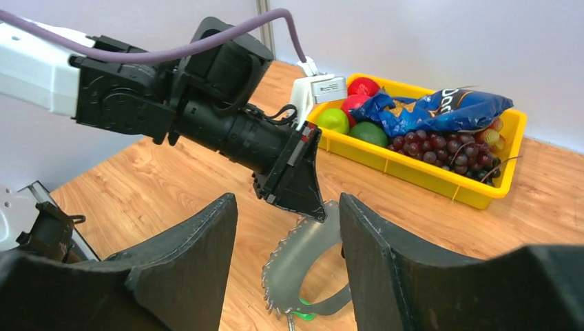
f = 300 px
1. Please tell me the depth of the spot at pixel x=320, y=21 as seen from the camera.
79.9 centimeters
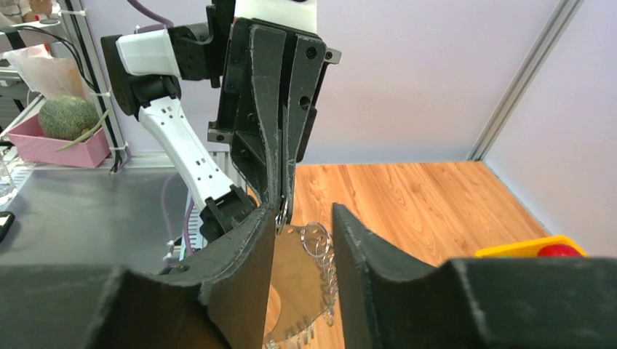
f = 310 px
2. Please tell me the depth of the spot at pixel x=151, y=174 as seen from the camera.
73.2 centimeters
